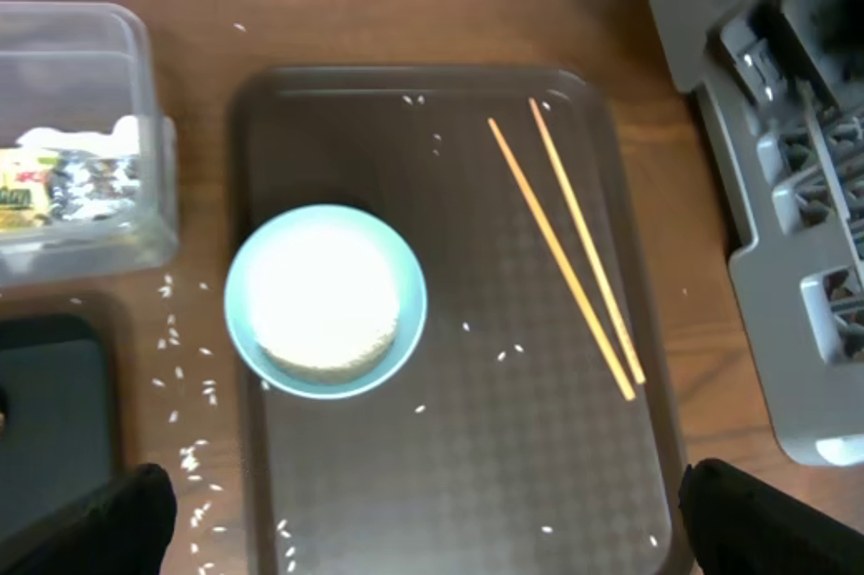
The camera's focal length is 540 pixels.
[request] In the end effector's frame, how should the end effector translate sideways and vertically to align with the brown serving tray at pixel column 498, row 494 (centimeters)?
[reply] right 4.6 cm, then down 20.8 cm
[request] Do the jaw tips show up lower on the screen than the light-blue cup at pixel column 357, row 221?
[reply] yes
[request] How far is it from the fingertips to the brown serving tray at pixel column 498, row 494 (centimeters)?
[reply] 29.1 cm
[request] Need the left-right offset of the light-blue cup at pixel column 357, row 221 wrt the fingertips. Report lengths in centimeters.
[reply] left 4.6 cm
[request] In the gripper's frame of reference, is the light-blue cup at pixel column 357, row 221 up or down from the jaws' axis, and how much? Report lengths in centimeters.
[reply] down 3.5 cm
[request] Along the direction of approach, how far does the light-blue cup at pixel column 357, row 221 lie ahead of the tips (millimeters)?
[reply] 259 mm
